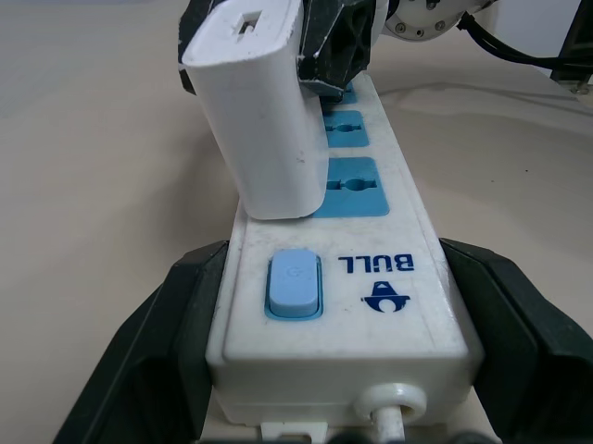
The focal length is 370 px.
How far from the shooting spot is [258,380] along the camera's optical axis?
0.079 m

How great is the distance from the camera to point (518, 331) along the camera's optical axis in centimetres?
6.4

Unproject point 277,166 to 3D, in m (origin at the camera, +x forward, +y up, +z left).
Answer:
(0.095, 0.015, 0.005)

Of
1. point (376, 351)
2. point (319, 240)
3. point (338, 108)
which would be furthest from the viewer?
point (338, 108)

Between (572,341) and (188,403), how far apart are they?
6.7 cm

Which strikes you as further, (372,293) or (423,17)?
(423,17)

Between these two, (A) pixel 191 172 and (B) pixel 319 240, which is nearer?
(B) pixel 319 240

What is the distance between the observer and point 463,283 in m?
0.085

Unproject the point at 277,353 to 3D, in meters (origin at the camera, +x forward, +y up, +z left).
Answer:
(0.075, -0.027, 0.004)

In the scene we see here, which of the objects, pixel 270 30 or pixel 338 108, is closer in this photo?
pixel 270 30

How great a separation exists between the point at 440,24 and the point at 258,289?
0.208 meters

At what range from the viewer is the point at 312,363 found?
0.075m

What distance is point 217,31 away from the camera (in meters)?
0.086

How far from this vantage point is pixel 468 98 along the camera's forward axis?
0.261 m

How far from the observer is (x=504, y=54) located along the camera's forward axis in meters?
0.247

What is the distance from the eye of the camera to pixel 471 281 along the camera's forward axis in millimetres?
82

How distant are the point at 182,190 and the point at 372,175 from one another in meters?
0.105

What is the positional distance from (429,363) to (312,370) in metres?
0.024

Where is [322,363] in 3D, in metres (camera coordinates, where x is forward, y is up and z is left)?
(0.075, -0.029, -0.005)

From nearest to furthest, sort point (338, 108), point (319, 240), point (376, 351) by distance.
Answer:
point (376, 351) → point (319, 240) → point (338, 108)

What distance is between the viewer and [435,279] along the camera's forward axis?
0.286 feet

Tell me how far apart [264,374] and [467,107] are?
0.242m

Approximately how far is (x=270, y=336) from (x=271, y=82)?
5.4 cm
